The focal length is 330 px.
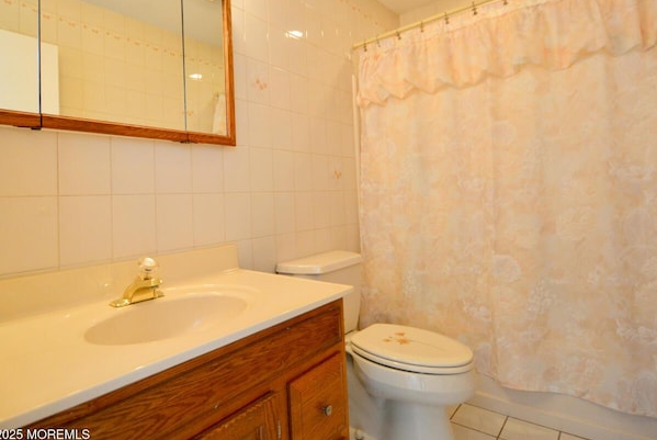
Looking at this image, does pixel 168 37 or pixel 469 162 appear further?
pixel 469 162

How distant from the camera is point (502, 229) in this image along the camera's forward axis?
4.69ft

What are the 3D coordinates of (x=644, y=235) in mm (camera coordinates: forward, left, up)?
(1193, -1143, -56)

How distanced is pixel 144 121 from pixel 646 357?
75.1 inches

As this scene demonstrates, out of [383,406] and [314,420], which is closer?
[314,420]

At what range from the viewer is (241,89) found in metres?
1.29

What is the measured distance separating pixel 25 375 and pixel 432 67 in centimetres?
171

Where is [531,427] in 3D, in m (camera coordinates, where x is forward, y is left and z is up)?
(1.45, -0.89, -0.91)

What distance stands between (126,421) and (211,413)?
149mm

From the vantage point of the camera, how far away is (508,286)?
1415 mm

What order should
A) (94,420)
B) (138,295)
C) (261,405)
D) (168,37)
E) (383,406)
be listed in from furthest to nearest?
1. (383,406)
2. (168,37)
3. (138,295)
4. (261,405)
5. (94,420)

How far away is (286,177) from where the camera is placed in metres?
1.48

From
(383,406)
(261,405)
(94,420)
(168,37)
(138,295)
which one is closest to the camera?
(94,420)

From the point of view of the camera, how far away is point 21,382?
18.8 inches

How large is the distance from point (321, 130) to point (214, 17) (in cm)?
67

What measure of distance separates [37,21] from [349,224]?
1417mm

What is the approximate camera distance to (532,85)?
1.36m

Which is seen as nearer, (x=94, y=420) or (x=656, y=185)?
(x=94, y=420)

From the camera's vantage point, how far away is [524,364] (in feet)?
4.63

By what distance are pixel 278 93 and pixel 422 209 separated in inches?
34.2

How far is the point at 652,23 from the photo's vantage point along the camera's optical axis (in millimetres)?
1138

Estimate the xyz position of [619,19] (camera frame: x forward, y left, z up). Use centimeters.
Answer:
(119, -105, 72)

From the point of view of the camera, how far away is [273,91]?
1.42 m
